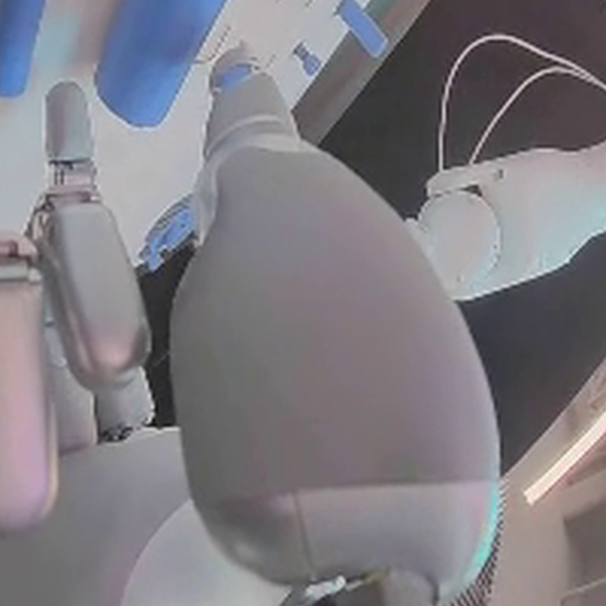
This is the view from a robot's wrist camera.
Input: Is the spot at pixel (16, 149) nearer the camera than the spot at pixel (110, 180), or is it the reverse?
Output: spot at pixel (16, 149)
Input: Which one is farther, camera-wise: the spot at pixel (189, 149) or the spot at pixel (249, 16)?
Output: spot at pixel (189, 149)
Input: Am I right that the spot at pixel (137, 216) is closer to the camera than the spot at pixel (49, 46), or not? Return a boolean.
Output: false
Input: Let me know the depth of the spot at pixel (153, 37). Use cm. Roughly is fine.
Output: 12
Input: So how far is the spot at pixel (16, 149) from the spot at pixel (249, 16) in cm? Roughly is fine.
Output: 12
